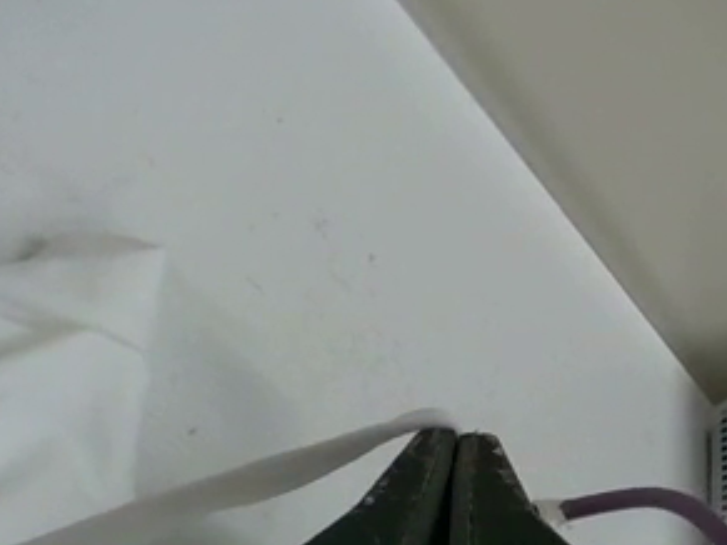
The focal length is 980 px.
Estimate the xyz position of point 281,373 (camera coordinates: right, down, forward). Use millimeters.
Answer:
(-39, 50, 480)

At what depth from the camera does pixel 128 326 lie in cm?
41.5

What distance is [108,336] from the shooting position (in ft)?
1.338

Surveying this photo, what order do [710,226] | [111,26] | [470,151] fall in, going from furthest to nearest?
1. [710,226]
2. [470,151]
3. [111,26]

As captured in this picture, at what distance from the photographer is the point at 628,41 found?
0.677 m

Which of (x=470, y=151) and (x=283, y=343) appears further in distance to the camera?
(x=470, y=151)

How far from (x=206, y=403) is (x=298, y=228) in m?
0.120

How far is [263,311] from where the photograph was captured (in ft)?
1.586

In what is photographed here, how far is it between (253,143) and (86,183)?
4.34 inches

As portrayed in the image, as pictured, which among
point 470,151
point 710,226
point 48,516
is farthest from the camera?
point 710,226

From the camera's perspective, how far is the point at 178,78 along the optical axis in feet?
1.586

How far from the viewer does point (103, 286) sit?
412 mm

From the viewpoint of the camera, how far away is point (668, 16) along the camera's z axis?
654 millimetres

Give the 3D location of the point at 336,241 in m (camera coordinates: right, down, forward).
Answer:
(-0.014, -0.016, 0.543)

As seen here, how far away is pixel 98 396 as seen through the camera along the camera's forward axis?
1.306 feet

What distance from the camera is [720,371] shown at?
914 mm

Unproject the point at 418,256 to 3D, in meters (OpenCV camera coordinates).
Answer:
(0.035, -0.009, 0.601)

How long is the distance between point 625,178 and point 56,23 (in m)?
0.478

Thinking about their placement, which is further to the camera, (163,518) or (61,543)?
(163,518)

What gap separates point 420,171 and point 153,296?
245mm

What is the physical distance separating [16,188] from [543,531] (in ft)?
1.117

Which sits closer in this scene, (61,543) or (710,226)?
(61,543)

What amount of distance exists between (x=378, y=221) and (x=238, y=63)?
0.395 ft
